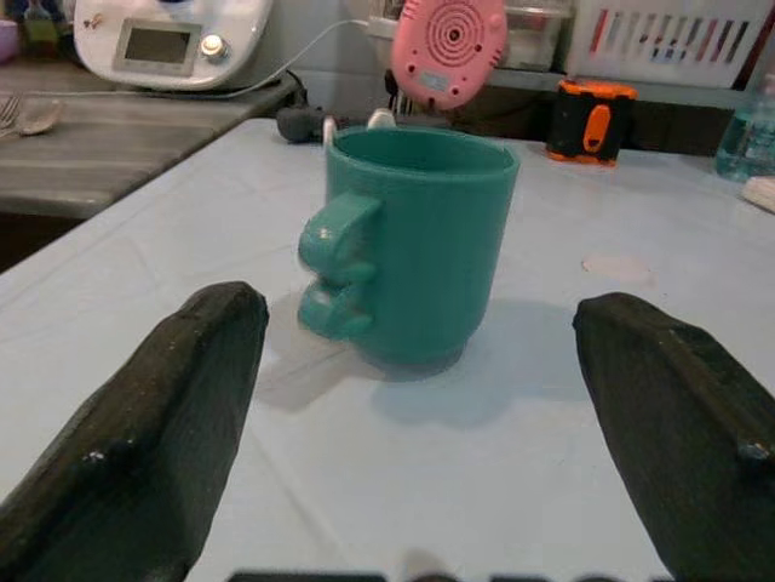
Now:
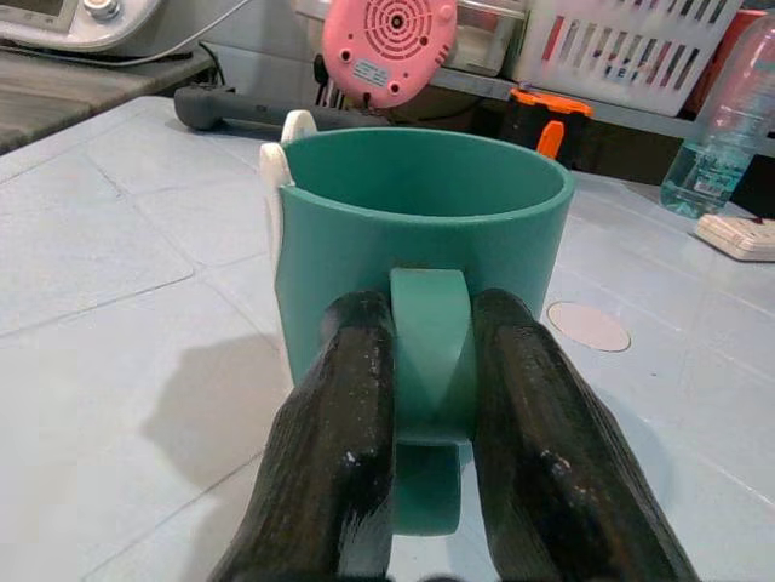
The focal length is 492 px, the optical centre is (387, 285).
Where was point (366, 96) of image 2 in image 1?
[431, 101]
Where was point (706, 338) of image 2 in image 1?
[727, 275]
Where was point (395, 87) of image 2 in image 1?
[455, 91]
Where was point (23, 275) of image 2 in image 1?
[202, 243]
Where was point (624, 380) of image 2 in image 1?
hidden
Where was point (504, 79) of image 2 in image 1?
[556, 72]
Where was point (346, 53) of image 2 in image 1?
[412, 67]
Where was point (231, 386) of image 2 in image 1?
hidden
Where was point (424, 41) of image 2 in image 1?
[478, 48]
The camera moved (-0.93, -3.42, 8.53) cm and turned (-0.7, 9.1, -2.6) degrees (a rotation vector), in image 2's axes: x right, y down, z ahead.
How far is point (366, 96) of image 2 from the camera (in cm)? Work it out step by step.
Match in image 1: (431, 101)
Lens distortion: small
With the camera's turn undone = (431, 101) rotated by (0.7, -9.1, 2.6) degrees = (361, 95)
Parallax in x = 361 - 366 = -5 px, too small to triangulate
Depth ≈ 52.4 cm
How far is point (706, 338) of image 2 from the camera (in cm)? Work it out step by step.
Match in image 1: (727, 275)
Lens distortion: small
With the camera's turn undone = (727, 275) rotated by (0.7, -9.1, 2.6) degrees = (622, 283)
Parallax in x = 622 - 706 = -84 px
Pixels from centre = 622 - 387 = 235 px
Depth = (focal length · move right - pixels from centre · move ahead) / parallax = (492 · (-0.93) - 235 · 8.53) / (-84) = (-457.56 - 2004.55) / (-84) = -2462.11 / (-84) = 29.3 cm
